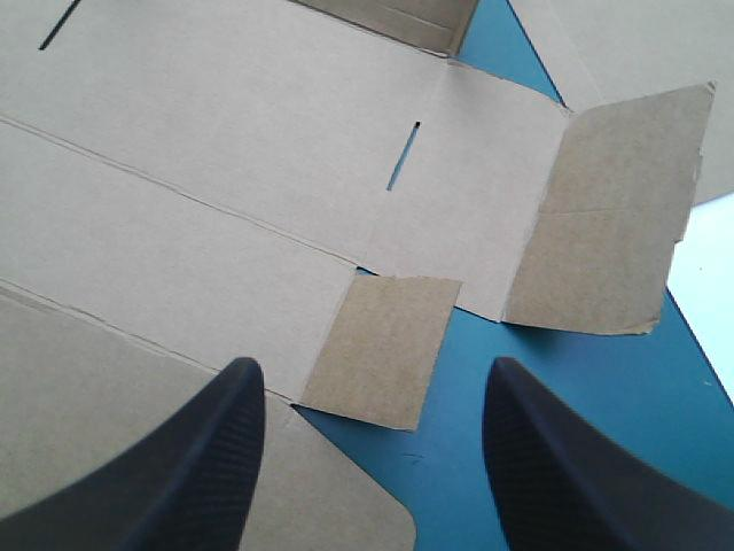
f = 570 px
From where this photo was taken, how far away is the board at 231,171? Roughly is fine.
400mm

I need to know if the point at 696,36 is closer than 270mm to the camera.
No

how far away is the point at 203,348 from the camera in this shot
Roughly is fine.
359mm

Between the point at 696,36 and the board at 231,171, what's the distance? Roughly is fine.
474mm

